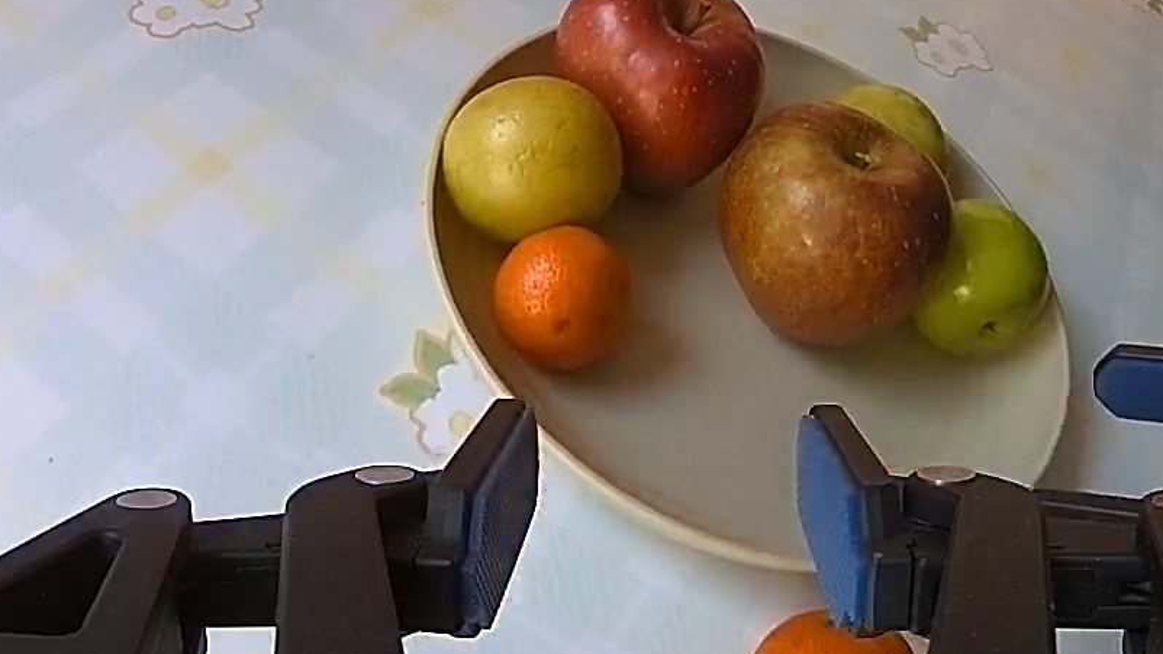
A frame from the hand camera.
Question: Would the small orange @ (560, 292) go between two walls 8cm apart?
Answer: yes

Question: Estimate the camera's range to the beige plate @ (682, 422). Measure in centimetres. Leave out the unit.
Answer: 27.9

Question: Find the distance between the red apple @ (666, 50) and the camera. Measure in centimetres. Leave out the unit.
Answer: 29.6

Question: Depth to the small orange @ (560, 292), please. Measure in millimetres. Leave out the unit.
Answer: 256

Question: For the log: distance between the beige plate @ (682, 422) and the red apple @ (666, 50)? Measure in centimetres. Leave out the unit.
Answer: 10.0

